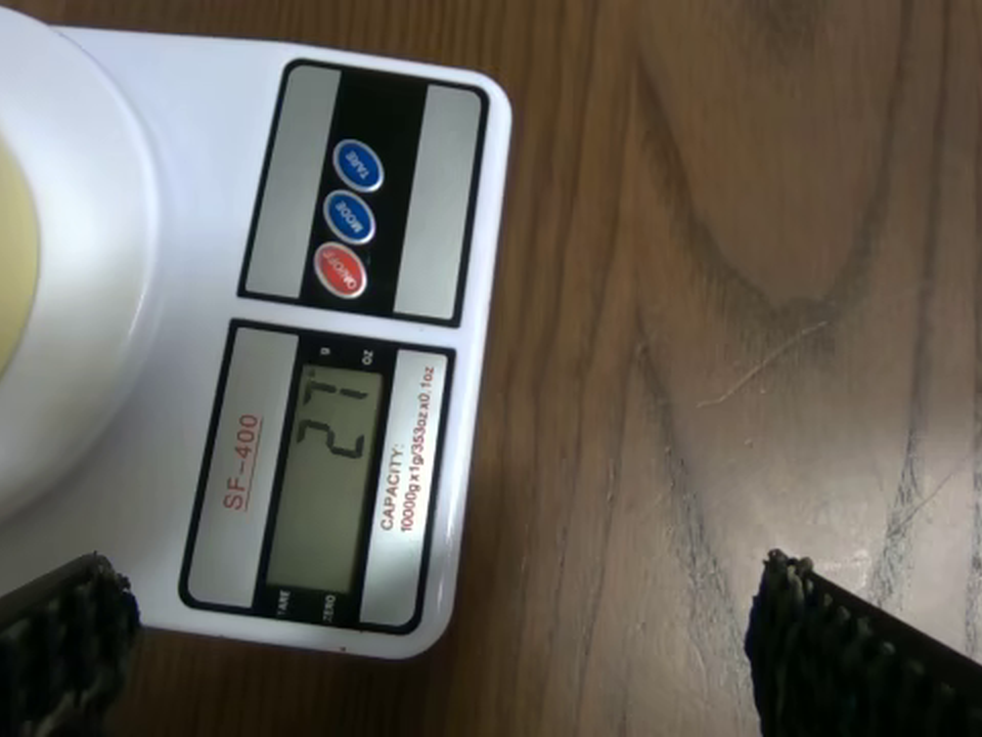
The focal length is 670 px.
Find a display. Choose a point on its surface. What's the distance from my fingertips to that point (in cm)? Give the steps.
Where the fingertips would meet: at (440, 604), depth ~ 9.5 cm
Display: at (334, 418), depth ~ 16.0 cm
Ahead = object depth - fingertip depth = 16.0 - 9.5 = 6.5 cm
Right of the fingertips ~ -2.6 cm
Down from the fingertips ~ -2.2 cm
Straight-line distance = sqrt(ahead**2 + right**2 + down**2) = sqrt(6.5**2 + (-2.6)**2 + (-2.2)**2) = 7.3 cm
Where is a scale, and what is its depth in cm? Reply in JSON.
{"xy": [217, 437], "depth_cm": 15.8}
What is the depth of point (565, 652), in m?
0.163
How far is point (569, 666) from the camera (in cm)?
16.2
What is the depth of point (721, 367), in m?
0.175
